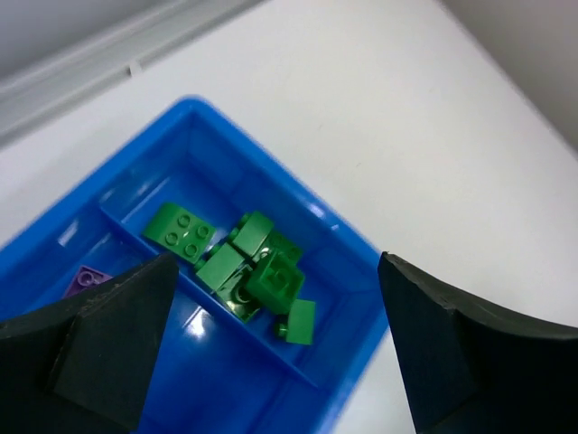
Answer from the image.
Would you agree or disagree that, from the camera's view, the green brick at (177, 230) is not on the gripper's right?
=> Agree
Hooking the green brick at (177, 230) and towing it rightward across the picture would take it which way, away from the centre or toward the centre?
=> Toward the centre
